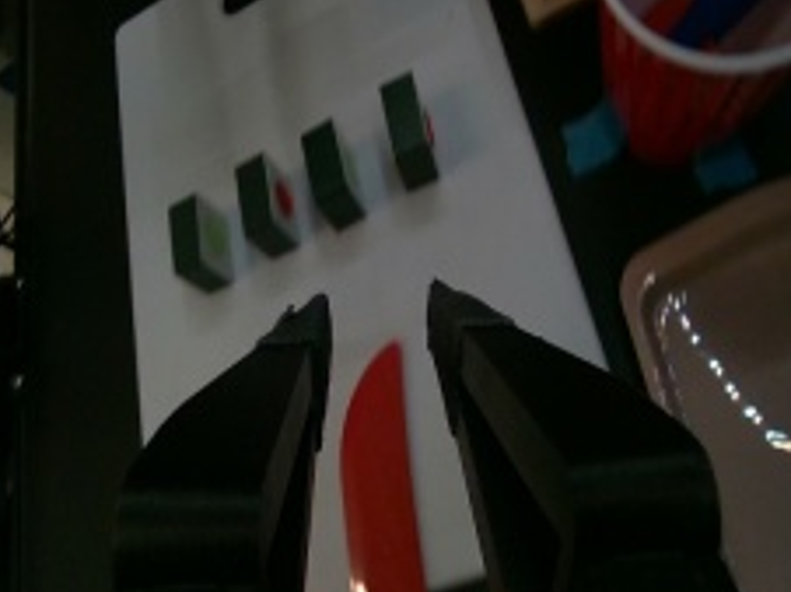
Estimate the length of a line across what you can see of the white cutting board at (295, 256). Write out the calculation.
True span ≈ 27.4 cm
Edge pixels: (133, 310), (539, 177)
Apparent span = √((539 - 133)² + (310 - 177)²) = 427 px
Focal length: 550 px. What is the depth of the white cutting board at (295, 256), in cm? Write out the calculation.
Distance = focal length × true span / apparent span = 550 × 27.4 / 427 = 35.3 cm
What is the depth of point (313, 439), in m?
0.13
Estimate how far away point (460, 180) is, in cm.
32.4
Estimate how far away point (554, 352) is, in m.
0.10
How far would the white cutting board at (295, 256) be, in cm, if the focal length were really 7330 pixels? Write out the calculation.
Distance = focal length × true span / apparent span = 7330 × 27.4 / 427 = 470.4 cm
